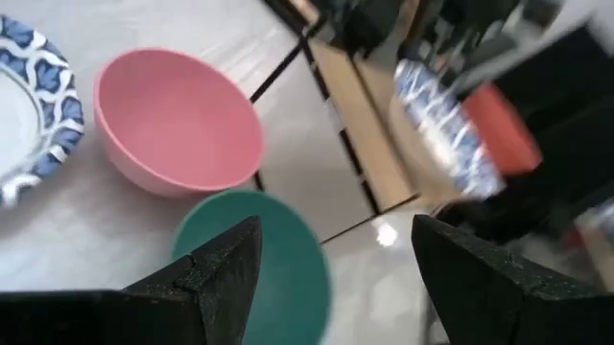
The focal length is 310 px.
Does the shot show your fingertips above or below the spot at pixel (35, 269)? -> above
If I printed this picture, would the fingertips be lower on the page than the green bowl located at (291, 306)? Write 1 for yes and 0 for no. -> 0
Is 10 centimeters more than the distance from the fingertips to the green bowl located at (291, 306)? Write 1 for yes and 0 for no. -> 0
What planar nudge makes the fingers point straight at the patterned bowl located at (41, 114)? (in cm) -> 23.9 left / 1.5 up
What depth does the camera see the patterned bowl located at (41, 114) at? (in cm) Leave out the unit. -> 26.1
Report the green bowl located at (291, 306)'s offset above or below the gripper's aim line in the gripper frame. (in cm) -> 16.7 down
